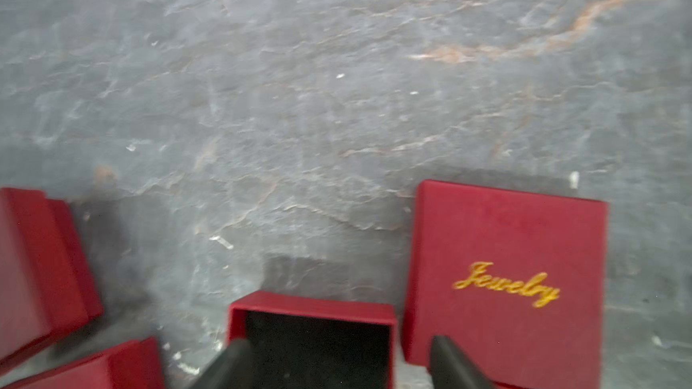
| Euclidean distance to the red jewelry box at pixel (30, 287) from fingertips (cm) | 17.3 |
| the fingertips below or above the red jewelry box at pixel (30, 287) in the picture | below |
